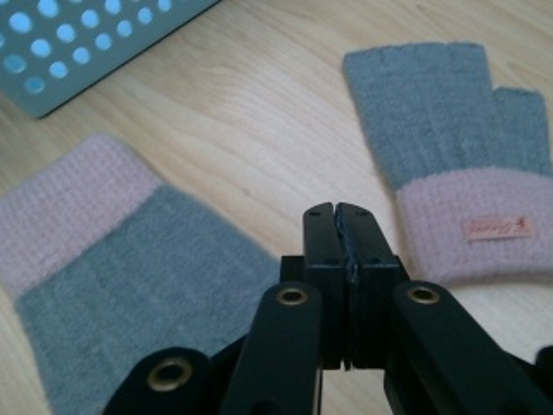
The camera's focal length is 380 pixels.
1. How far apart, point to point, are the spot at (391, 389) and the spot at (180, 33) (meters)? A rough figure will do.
Around 0.26 m, point to point.
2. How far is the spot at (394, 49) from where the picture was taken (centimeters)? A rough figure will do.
Estimated at 23 cm.
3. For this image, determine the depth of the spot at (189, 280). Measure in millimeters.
Somewhere near 175 mm.
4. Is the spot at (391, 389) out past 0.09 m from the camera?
Nope
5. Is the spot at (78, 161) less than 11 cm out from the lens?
Nope
